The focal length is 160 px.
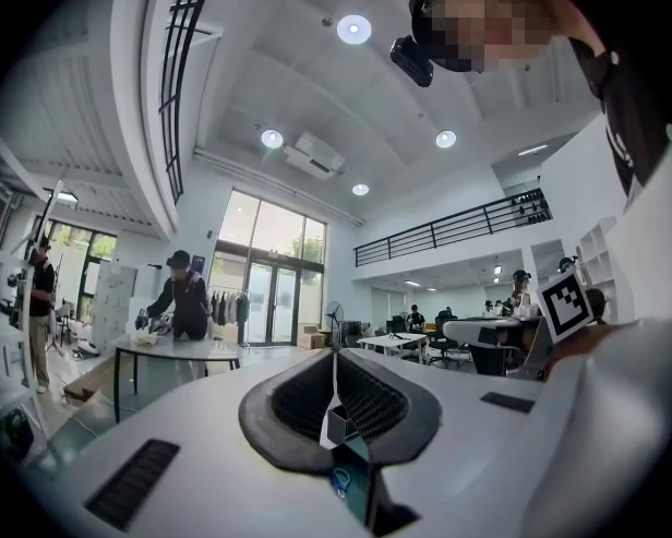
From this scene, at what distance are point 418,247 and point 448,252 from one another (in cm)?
90.1

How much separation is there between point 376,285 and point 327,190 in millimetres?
4131

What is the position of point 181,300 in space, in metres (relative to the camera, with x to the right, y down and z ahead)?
(-1.586, 0.336, 1.303)

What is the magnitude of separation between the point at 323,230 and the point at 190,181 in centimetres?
436.6

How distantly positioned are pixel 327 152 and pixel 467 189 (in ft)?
13.210

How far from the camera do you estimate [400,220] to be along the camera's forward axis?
5.058 meters

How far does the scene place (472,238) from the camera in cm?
335.6

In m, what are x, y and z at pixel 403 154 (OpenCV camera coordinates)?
(2.105, -3.557, 4.297)

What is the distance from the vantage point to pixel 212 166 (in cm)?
338.1

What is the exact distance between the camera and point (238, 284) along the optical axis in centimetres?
376.7

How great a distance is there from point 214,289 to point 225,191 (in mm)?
2578

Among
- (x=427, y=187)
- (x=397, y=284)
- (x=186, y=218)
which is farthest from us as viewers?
(x=397, y=284)

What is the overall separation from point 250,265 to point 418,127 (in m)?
5.923

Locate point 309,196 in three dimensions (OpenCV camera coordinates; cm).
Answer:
(-83.8, -227.7, 488.9)

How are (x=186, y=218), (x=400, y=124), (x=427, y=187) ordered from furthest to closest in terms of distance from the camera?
(x=427, y=187) > (x=400, y=124) > (x=186, y=218)

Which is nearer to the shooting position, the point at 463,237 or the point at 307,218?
the point at 463,237

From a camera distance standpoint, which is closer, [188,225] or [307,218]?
[188,225]

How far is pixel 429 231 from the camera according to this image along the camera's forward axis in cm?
428.2

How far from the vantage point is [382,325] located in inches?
259.48

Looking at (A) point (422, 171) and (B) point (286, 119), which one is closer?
(B) point (286, 119)

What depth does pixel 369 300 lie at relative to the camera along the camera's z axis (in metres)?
6.331

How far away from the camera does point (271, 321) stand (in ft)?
13.606

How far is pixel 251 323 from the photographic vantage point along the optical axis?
380.9cm
